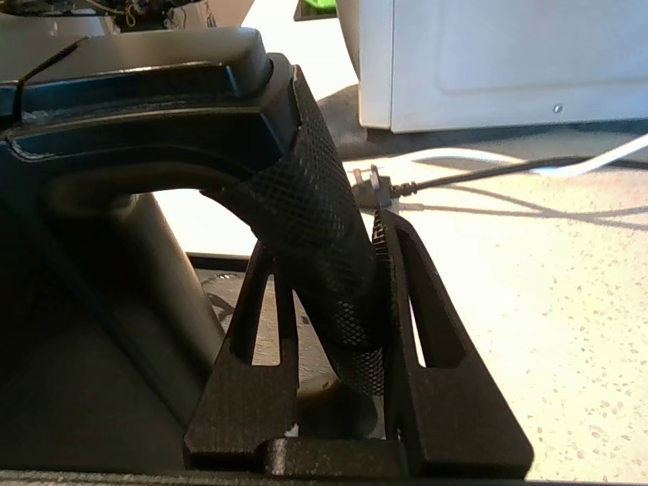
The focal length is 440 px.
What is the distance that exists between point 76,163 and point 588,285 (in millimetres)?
352

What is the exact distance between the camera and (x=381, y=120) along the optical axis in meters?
0.447

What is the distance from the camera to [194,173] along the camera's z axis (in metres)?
0.074

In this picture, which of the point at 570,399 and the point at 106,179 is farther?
the point at 570,399

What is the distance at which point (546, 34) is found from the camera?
37.5cm

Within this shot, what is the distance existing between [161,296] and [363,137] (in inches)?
15.35

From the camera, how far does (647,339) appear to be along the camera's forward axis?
29.6cm

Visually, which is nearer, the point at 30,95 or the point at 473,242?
the point at 30,95

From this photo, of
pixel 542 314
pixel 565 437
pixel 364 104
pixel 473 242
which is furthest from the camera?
pixel 364 104

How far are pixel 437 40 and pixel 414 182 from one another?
124 mm

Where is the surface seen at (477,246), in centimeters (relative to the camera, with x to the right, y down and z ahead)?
(12.6, 0.3, 36.5)

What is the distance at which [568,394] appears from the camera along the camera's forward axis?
27.4cm

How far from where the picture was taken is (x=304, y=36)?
71.3 centimetres

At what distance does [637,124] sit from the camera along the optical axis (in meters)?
0.437

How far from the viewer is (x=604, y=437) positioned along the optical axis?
255mm

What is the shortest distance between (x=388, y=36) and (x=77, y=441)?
38.5cm

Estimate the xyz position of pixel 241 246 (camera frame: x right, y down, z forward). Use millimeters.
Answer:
(-69, 3, 359)

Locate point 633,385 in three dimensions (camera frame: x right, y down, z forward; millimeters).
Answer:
(190, 88, 275)

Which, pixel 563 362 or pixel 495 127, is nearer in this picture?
pixel 563 362

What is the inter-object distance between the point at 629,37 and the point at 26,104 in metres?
0.451

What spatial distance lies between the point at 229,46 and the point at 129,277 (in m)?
0.056

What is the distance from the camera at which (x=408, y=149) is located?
0.455m

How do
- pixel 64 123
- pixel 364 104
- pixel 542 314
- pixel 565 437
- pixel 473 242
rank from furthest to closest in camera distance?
pixel 364 104 → pixel 473 242 → pixel 542 314 → pixel 565 437 → pixel 64 123
